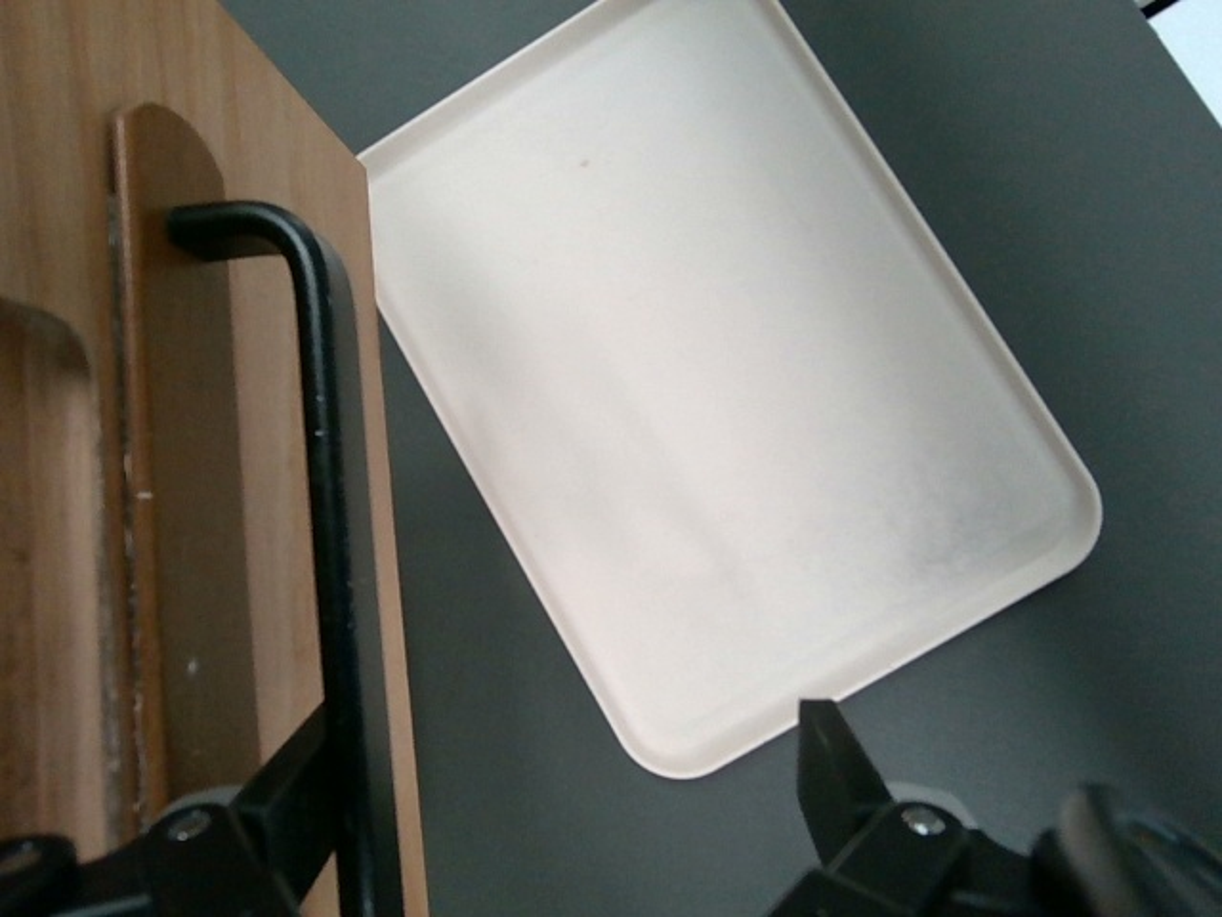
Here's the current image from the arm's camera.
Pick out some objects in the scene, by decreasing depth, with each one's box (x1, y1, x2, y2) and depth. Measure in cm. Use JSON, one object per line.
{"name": "white plastic tray", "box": [363, 0, 1100, 778], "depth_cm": 39.1}
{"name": "wooden box with handle", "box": [0, 0, 428, 915], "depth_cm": 12.9}

